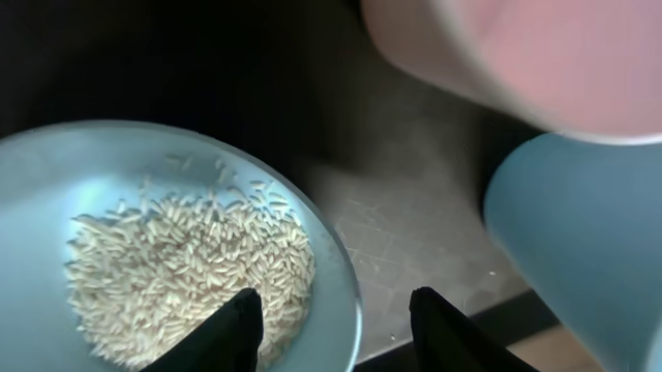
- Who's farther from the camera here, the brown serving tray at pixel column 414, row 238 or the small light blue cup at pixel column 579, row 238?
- the brown serving tray
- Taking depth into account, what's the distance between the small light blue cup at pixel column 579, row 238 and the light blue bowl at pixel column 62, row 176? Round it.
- 15 centimeters
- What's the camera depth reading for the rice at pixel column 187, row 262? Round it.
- 12 centimeters
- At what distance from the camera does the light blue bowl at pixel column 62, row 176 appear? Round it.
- 10 centimeters
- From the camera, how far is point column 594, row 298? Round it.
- 8 centimeters
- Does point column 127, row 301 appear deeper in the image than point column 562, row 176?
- yes
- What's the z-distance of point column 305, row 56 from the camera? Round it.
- 12 centimeters
